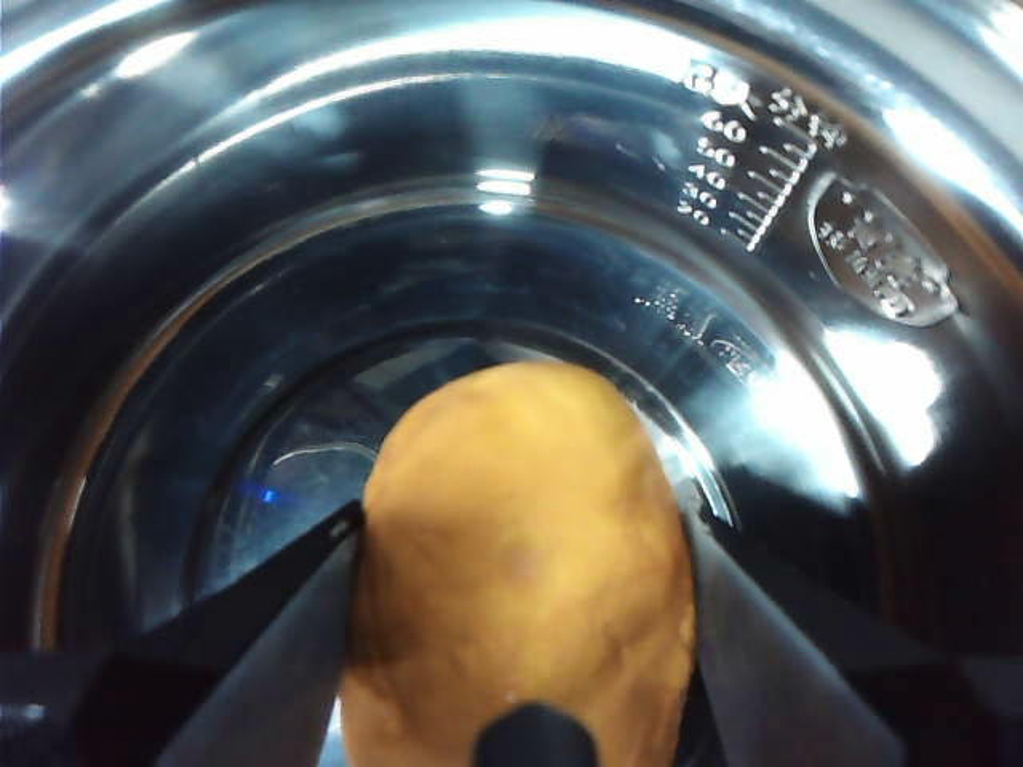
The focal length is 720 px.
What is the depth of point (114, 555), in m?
0.162
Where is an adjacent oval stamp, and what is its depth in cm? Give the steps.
Pixel: (883, 250)
Endpoints: (819, 193), (934, 322)
Size in pixels = √((934 − 819)² + (322 − 193)²) = 173 px
Real size ≈ 2.7 cm
Depth = focal length × real size ÷ size in pixels = 720 × 2.7 ÷ 173 = 11.2 cm
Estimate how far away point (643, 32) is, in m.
0.102
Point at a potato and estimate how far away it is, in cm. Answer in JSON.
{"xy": [526, 560], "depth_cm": 10.1}
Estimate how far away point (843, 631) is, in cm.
8.8
